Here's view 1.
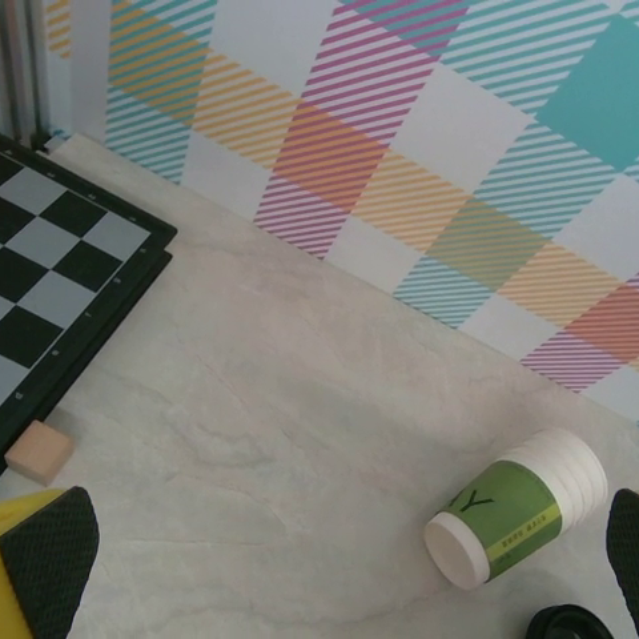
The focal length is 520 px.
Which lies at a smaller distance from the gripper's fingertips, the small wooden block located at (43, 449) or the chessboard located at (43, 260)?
the small wooden block
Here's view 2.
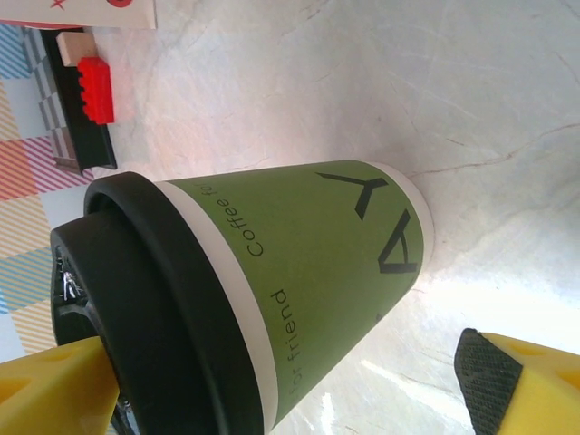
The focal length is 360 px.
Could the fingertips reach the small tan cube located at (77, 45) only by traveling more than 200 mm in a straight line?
yes
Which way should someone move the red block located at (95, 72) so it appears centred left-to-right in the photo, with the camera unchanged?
right
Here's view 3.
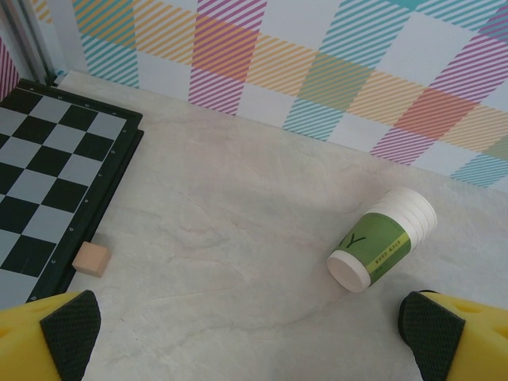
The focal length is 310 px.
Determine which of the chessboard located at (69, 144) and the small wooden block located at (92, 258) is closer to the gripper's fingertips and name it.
the small wooden block
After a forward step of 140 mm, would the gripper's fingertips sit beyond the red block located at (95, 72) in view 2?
no
